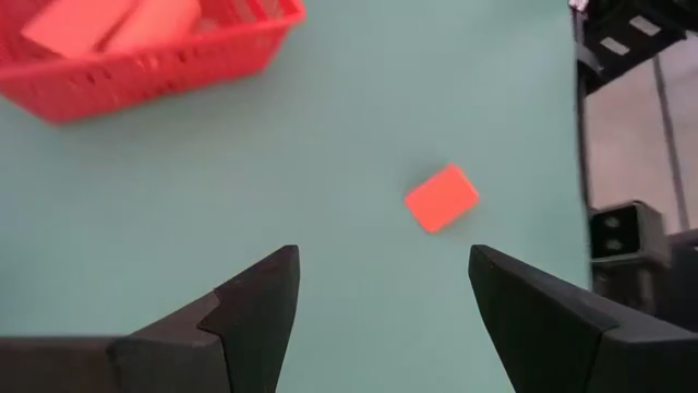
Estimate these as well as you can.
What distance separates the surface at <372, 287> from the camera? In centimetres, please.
Roughly 21.7 centimetres.
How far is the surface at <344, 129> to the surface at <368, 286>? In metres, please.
Close to 0.108 metres.
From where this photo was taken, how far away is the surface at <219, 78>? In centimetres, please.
Its depth is about 21.2 centimetres.
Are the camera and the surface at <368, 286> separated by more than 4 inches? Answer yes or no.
yes
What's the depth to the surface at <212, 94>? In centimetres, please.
That's 22.2 centimetres.
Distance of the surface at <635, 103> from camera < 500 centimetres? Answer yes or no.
yes
